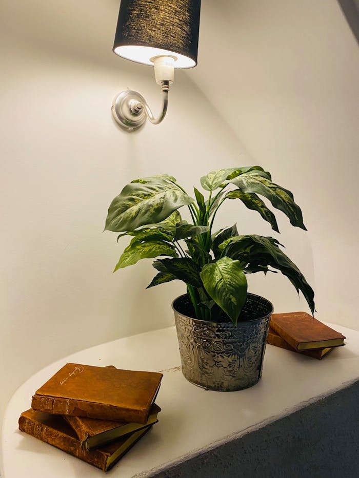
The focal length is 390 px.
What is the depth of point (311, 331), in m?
0.991
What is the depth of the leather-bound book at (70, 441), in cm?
64.1
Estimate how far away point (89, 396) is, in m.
0.672
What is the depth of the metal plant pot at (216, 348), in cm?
78.9
